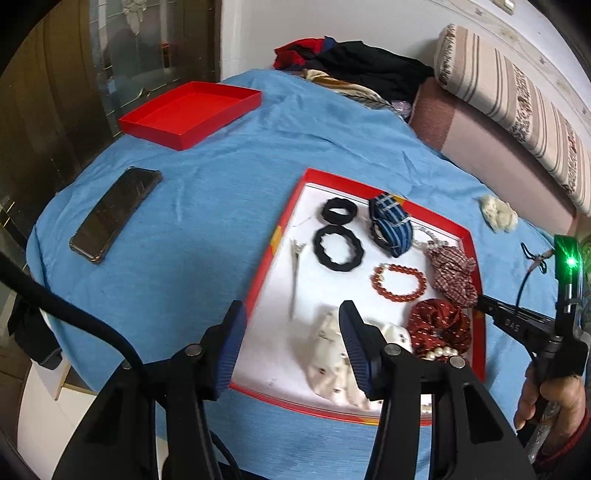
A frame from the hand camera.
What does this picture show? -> A red-rimmed box with a white inside sits on a blue cloth, holding hair ties, scrunchies and beaded bracelets, with black gripper jaws in the foreground.
How far from the camera would you say the red-rimmed white tray at (x=284, y=225) is? I need it in m. -> Around 0.246 metres.
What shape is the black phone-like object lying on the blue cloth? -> A rounded rectangle
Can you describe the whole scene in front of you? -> Your black gripper jaws are over a surface covered in blue cloth, where a shallow red-rimmed box holds hair accessories and bracelets. A dark phone-like object and an empty red tray lie to the left, with folded clothes and a striped cushion or bolster at the back. On the right, a person's hand holds another black device with a glowing green light.
